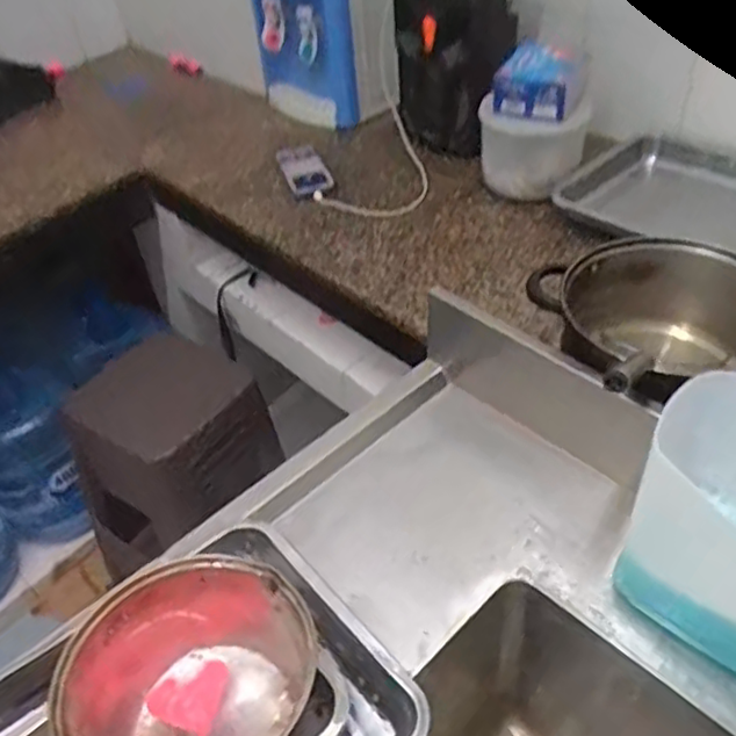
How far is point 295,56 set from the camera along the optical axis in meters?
1.32

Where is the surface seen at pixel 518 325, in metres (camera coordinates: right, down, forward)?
(0.195, -0.055, 0.947)

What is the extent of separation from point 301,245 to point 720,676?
2.524ft

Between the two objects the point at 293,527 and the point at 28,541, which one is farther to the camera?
the point at 28,541

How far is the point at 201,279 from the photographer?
150.2 cm

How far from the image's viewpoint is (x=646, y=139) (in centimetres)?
117.7

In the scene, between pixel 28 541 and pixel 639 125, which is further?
pixel 28 541

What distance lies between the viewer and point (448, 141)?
4.103 ft

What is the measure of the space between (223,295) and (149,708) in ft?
2.78

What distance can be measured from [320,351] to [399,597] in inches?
30.10

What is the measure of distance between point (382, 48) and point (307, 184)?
278 mm

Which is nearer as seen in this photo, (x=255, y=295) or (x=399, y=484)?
(x=399, y=484)

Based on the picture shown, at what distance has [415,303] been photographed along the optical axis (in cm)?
99.1

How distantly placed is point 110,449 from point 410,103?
78.3 cm

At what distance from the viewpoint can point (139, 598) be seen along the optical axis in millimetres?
626

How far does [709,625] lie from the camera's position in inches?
25.22

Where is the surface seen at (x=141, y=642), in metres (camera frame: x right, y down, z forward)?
(-0.197, 0.238, 0.633)

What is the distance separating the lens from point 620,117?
1.20 metres

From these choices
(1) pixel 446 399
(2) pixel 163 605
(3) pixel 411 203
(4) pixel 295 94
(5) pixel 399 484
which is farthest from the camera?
(4) pixel 295 94

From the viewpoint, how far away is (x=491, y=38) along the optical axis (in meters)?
1.17

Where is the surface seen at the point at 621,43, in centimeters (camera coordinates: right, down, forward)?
(39.7, -50.8, 114.4)

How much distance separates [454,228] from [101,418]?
26.98 inches

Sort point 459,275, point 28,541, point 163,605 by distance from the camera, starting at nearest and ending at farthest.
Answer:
point 163,605 < point 459,275 < point 28,541
